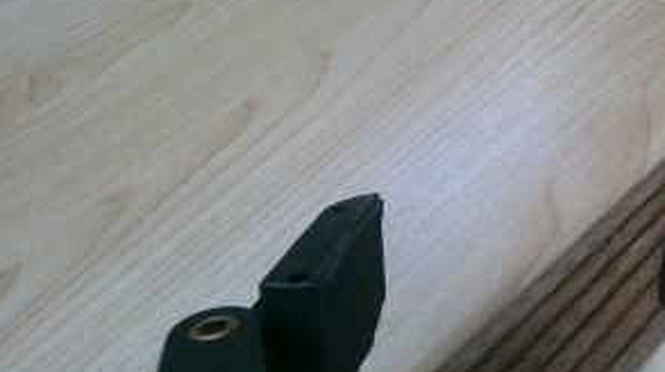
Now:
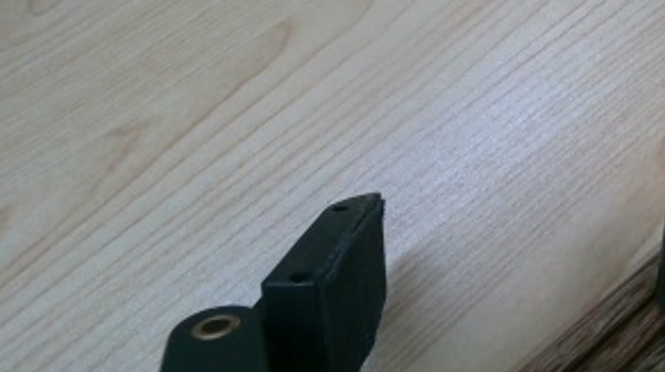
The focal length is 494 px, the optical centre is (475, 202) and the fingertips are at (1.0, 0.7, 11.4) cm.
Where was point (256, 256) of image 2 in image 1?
[230, 291]
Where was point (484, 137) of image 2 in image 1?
[410, 187]
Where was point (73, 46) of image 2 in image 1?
[69, 129]
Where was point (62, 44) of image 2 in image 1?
[59, 128]
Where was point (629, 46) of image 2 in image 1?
[524, 110]
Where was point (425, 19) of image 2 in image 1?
[362, 95]
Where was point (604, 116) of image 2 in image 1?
[504, 166]
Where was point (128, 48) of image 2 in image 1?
[116, 129]
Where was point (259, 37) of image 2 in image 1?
[226, 115]
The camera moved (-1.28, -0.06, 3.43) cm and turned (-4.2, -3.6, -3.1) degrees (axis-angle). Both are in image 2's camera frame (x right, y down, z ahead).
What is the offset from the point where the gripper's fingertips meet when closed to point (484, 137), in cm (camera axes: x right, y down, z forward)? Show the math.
Match in image 1: (410, 187)
Lens distortion: small
With the camera's turn undone = (410, 187) rotated by (4.2, 3.6, 3.1) degrees = (443, 148)
Parallax in x = 443 - 484 = -41 px
Pixels from centre = 443 - 475 = -32 px
Depth = (focal length · move right - pixels from centre · move ahead) / parallax = (494 · (-1.28) - (-32) · 3.43) / (-41) = (-632.32 - (-109.76)) / (-41) = -522.56 / (-41) = 12.7 cm
Right of the camera = (x - centre x) · depth / focal length = (484 - 475) · 12.7 / 494 = 0.2 cm
Down from the camera = (y - centre y) · depth / focal length = (137 - 202) · 12.7 / 494 = -1.7 cm
From the fingertips = (right, down, depth) - fingertips = (0.2, -1.7, 12.7) - (1.0, 0.7, 11.4) = (-0.8, -2.4, 1.3) cm
Would the fingertips close on that exact spot? no
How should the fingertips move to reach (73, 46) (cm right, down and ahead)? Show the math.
Match in image 1: (69, 129)
Lens distortion: small
With the camera's turn undone = (69, 129) rotated by (4.2, 3.6, 3.1) degrees = (118, 75)
Parallax in x = 118 - 73 = 45 px
Pixels from centre = 118 - 475 = -357 px
Depth = (focal length · move right - pixels from centre · move ahead) / parallax = (494 · (-1.28) - (-357) · 3.43) / 45 = (-632.32 - (-1224.51)) / 45 = 592.19 / 45 = 13.2 cm
Right of the camera ≈ -10.9 cm
Down from the camera ≈ -4.2 cm
From the fingertips = (right, down, depth) - fingertips = (-10.9, -4.2, 13.2) - (1.0, 0.7, 11.4) = (-11.9, -4.9, 1.8) cm
Would the fingertips close on that exact spot? no
